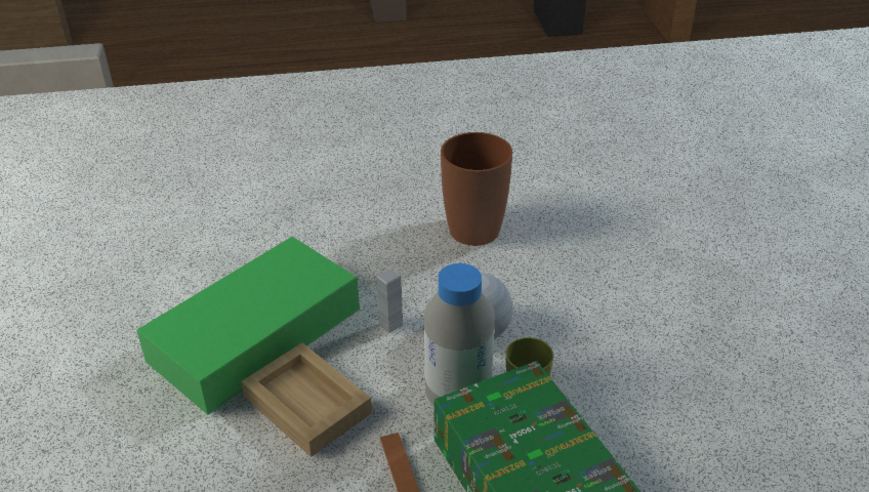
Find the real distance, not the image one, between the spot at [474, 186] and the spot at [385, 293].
13cm
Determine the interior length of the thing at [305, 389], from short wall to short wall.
6cm
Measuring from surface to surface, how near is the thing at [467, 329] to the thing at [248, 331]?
9cm
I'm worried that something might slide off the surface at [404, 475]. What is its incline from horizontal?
0 deg
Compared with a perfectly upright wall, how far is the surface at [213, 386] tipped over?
0 deg
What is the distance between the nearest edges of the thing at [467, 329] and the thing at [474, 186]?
14cm
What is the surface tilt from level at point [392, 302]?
90 deg
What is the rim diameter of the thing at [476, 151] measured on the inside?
6cm
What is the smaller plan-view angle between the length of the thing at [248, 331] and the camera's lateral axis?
47 deg
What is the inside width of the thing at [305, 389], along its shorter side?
4cm
